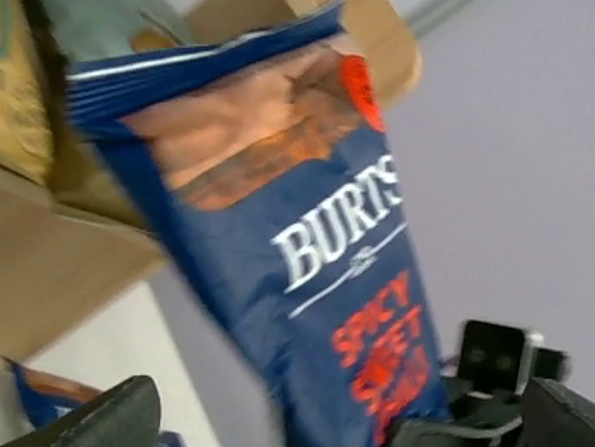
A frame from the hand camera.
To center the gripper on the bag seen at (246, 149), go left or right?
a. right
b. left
b

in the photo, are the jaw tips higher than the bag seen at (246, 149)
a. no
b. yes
a

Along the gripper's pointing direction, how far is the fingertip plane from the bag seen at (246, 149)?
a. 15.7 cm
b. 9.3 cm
b

